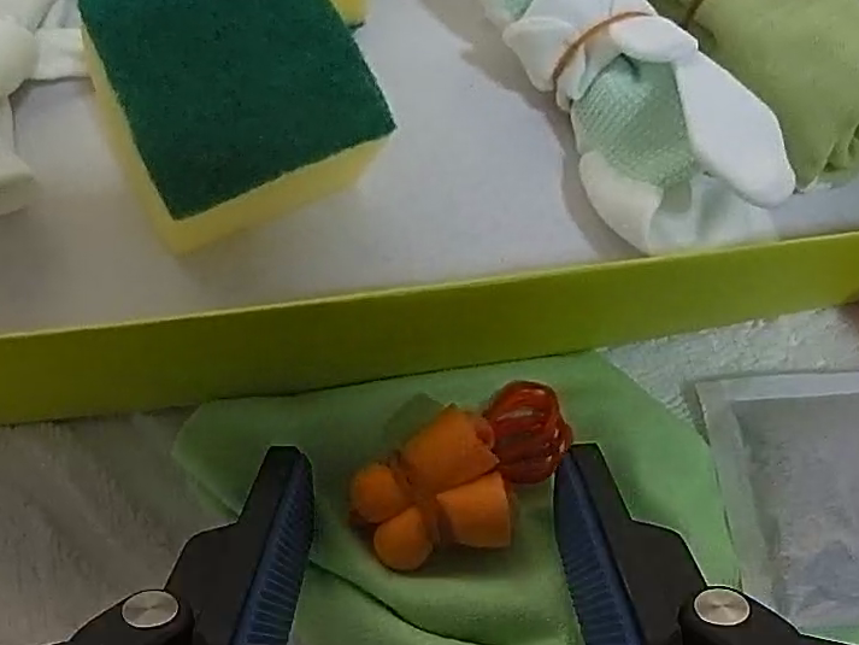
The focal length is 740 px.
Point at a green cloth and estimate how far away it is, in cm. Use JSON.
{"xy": [795, 34], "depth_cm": 16.1}
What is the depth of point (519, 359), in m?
0.141
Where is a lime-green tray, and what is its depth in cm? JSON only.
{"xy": [113, 367], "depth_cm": 11.3}
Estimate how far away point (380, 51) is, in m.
0.190
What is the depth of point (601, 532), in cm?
9.3
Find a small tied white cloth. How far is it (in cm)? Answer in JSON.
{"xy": [6, 29], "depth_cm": 14.7}
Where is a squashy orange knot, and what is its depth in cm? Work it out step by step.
Position in the image: (447, 480)
Edge pixels: (439, 412), (488, 548)
Size in the image = sqrt((488 - 439)^2 + (548 - 412)^2) = 145 px
Actual size: about 2.3 cm
Depth = focal length * actual size / size in the image = 740 * 2.3 / 145 = 11.7 cm
